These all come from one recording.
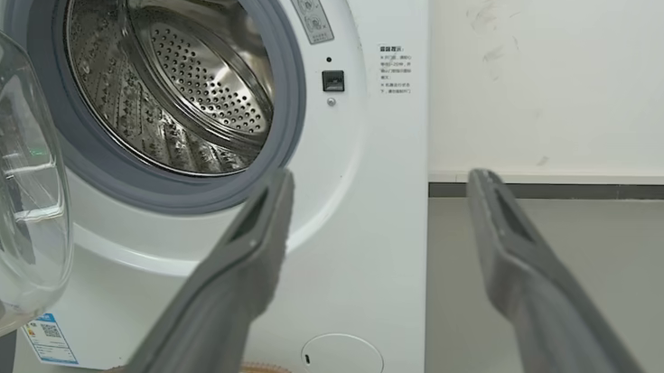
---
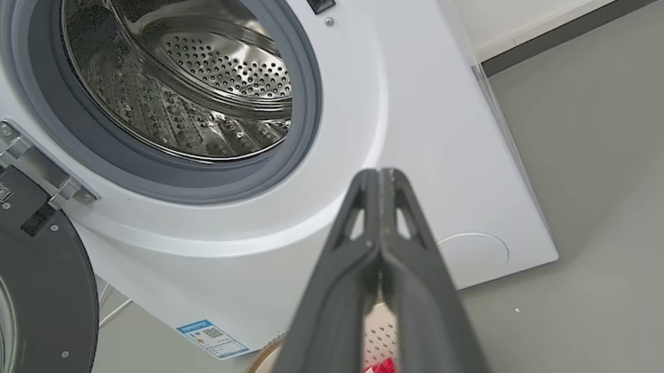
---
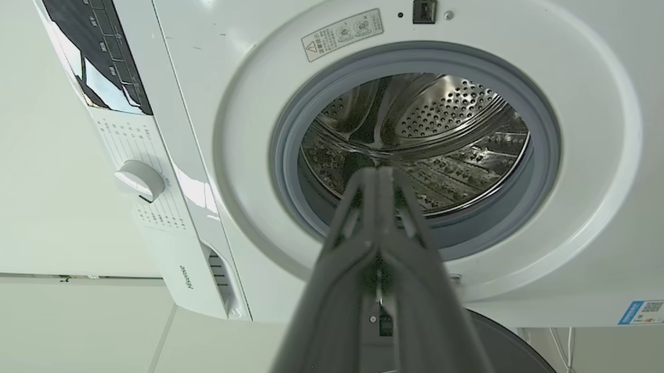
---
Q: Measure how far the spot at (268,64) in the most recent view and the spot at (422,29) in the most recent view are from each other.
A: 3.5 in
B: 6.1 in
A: B: 6.1 in
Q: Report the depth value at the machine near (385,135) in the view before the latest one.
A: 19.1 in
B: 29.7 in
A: A: 19.1 in
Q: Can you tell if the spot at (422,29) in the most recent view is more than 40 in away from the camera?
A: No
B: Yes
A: A: No
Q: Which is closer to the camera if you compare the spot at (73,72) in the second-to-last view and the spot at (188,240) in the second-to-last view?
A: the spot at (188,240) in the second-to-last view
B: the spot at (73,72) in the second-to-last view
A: B: the spot at (73,72) in the second-to-last view
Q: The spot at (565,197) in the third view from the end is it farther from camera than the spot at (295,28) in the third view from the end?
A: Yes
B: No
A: A: Yes
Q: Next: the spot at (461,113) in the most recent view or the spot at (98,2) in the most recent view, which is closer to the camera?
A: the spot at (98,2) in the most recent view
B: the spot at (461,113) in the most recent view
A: A: the spot at (98,2) in the most recent view
